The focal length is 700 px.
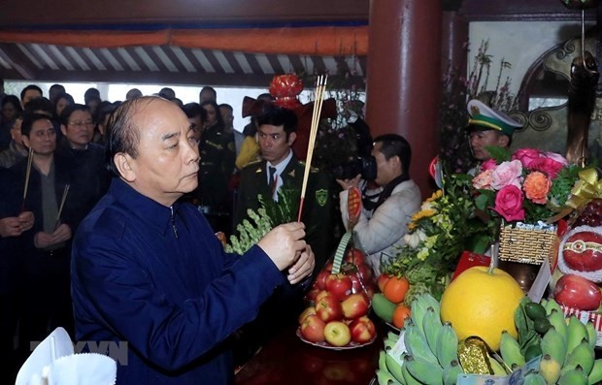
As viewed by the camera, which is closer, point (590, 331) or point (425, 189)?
point (590, 331)

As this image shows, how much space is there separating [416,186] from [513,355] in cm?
208

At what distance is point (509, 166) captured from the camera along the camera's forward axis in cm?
165

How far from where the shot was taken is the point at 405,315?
5.98 ft

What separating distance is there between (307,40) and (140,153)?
500cm

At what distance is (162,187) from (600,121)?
2.41m

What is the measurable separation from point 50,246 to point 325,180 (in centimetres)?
129

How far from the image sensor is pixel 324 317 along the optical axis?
1.87 m

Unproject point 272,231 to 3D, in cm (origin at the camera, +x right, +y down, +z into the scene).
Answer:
(-5, 7, 134)

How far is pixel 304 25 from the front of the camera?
6289 mm

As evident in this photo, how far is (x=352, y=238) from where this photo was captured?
2.08 meters

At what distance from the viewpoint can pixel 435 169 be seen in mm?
2014

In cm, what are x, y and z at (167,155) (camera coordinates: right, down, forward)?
(-25, -7, 132)

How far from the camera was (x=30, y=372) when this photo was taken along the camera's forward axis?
656 mm

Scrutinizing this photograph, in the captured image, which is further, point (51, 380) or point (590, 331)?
point (590, 331)

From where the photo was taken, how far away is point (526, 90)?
550 centimetres

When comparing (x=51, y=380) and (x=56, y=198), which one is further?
(x=56, y=198)

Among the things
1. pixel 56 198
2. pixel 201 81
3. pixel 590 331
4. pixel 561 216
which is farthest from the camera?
pixel 201 81

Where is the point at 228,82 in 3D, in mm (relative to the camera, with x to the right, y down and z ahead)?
(-761, -1154, 7410)

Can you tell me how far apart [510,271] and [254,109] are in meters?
2.09

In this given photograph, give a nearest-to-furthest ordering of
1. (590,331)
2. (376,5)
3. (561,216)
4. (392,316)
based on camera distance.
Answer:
(590,331) → (561,216) → (392,316) → (376,5)

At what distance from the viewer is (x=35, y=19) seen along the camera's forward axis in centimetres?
729

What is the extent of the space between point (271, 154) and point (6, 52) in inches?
225
